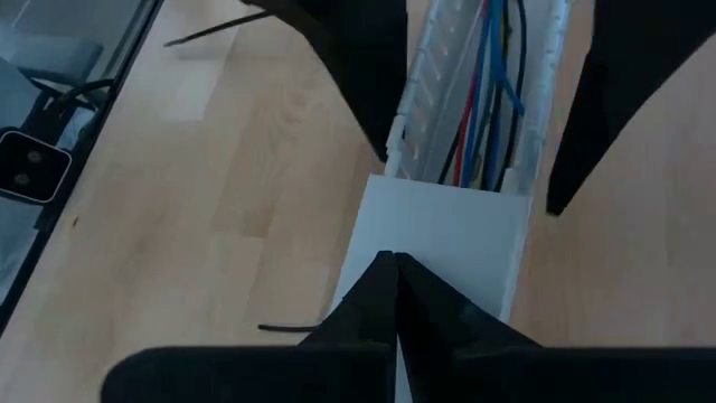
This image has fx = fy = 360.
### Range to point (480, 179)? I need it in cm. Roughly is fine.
12 centimetres

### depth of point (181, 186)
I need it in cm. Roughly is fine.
24 centimetres

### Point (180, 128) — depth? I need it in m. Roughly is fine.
0.26 metres

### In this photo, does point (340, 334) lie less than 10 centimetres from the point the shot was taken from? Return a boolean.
true

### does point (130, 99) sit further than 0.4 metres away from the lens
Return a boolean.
false

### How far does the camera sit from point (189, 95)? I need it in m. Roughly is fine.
0.26 metres

